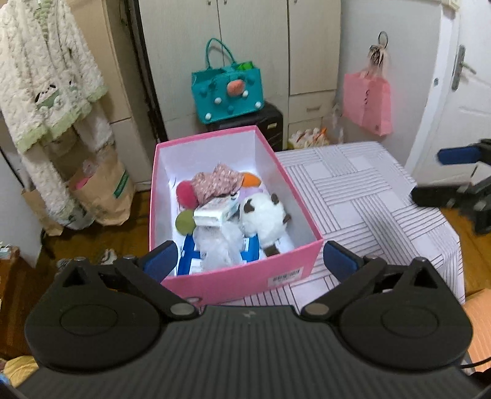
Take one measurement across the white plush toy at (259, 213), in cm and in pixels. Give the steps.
Actual size ~ 8.4 cm
Opposite edges: (248, 196), (277, 241)
Size in pixels = sqrt((277 - 248)**2 + (241 - 196)**2) = 54 px
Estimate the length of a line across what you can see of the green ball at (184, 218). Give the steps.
Actual size ~ 4.4 cm
Opposite edges: (183, 210), (186, 235)
Size in pixels = sqrt((186 - 183)**2 + (235 - 210)**2) = 25 px
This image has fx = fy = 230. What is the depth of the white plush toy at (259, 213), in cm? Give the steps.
Distance from the camera = focal length * actual size / size in pixels = 230 * 8.4 / 54 = 35.8 cm
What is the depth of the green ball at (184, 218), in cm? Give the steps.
Distance from the camera = focal length * actual size / size in pixels = 230 * 4.4 / 25 = 40.5 cm
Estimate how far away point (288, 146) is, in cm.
143.3
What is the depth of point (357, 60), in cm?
101.3
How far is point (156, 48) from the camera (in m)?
0.816
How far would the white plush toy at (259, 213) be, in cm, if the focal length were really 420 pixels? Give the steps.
Distance from the camera = focal length * actual size / size in pixels = 420 * 8.4 / 54 = 65.3 cm
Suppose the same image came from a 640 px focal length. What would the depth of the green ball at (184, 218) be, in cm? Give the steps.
Distance from the camera = focal length * actual size / size in pixels = 640 * 4.4 / 25 = 112.6 cm
